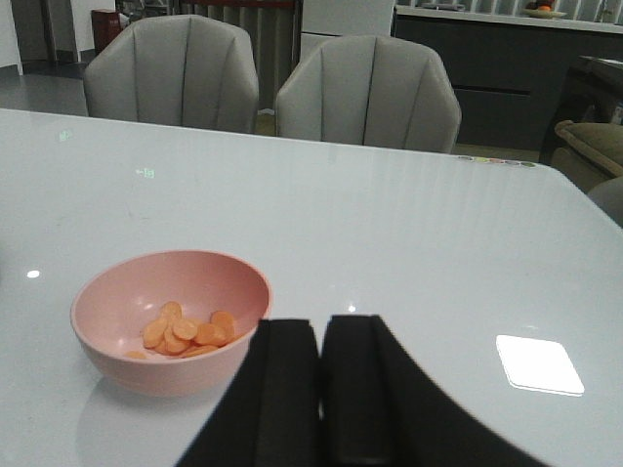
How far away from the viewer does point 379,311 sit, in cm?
Roughly 44.3 centimetres.
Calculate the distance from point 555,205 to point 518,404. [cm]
Roughly 44.2 centimetres.
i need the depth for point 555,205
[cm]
Roughly 70.9 centimetres.
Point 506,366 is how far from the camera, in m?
Roughly 0.390 metres.
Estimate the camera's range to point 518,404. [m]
Roughly 0.355 metres.
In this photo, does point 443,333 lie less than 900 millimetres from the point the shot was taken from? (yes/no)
Yes.
